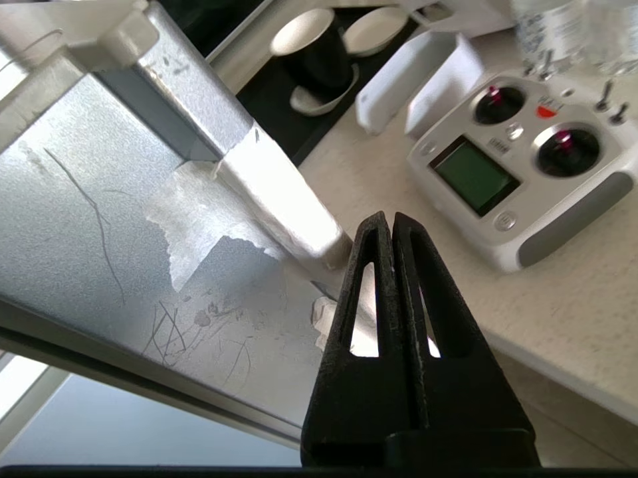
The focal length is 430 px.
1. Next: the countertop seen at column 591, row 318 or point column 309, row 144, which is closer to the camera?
The countertop seen at column 591, row 318.
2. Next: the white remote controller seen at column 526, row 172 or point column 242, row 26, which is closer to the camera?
The white remote controller seen at column 526, row 172.
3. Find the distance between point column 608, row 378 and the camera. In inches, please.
11.4 in.
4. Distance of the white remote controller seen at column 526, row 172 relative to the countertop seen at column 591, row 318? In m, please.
0.130 m.
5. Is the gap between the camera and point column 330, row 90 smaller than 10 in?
No.
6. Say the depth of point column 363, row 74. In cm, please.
64.2 cm.
